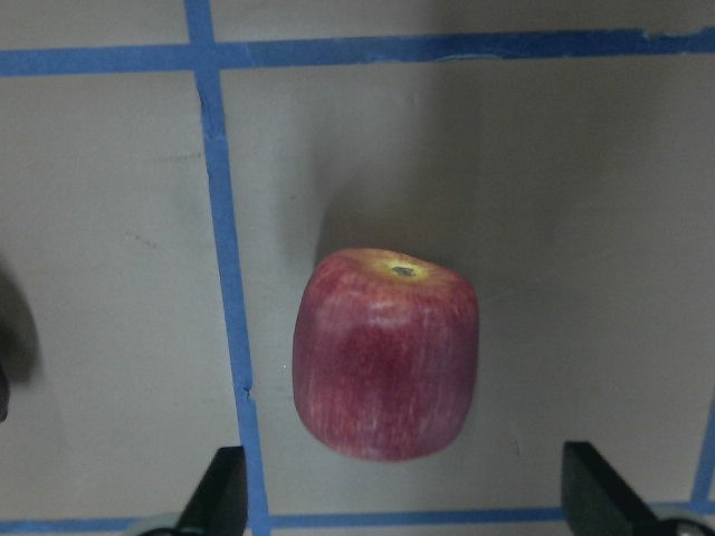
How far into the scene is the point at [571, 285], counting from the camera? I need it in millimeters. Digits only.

240

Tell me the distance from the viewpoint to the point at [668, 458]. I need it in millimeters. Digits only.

274

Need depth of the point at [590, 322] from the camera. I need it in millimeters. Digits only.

246

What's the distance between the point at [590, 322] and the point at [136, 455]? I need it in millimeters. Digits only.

239

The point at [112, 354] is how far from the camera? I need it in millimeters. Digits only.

251

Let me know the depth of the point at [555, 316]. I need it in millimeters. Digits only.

245

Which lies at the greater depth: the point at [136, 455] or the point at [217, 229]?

point at [136, 455]

